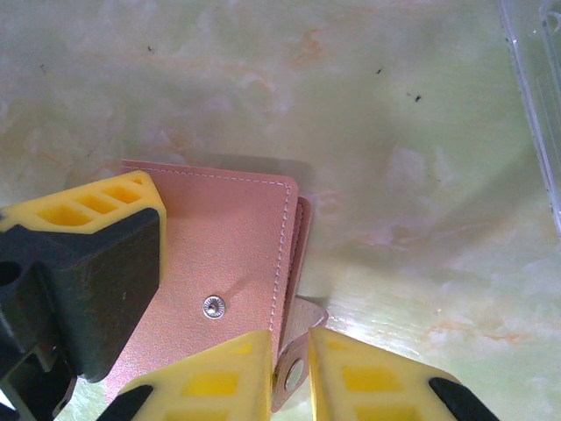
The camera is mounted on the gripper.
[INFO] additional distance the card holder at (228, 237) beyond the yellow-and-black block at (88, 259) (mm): 55
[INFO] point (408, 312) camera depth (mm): 132
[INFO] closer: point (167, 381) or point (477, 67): point (167, 381)
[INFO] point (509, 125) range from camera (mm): 116
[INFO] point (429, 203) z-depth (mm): 125
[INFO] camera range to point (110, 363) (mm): 103
